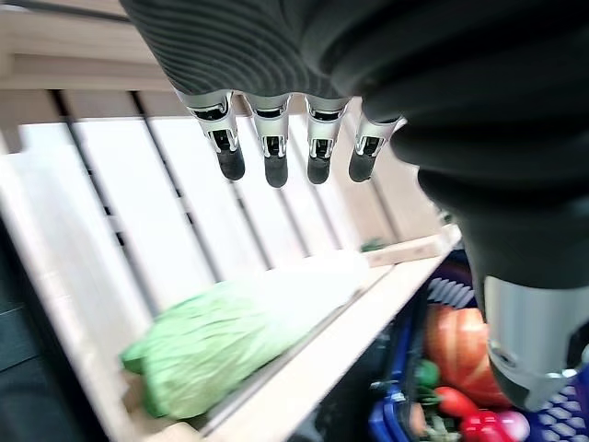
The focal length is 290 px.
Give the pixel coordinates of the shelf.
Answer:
[304, 369]

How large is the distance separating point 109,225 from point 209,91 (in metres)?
0.257

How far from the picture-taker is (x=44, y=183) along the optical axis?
10.24 inches

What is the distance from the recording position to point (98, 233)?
278mm

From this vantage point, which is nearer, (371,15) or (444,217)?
(371,15)

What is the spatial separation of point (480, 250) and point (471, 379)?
54.8cm

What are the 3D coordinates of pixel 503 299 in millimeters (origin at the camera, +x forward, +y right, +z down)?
(69, 48, 14)

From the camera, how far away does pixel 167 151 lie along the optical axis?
0.343 m

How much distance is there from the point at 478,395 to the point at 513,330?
0.536 metres

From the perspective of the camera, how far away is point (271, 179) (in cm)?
16.8

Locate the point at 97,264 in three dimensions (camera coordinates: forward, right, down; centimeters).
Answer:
(27.1, -19.0, 2.4)

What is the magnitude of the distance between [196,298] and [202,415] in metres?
0.096

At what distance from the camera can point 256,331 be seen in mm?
264

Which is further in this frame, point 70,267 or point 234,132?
point 70,267

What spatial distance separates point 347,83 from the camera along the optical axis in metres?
0.061

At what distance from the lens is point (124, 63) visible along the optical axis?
31.1 centimetres

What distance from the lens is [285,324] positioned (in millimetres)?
288

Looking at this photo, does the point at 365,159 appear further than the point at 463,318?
No
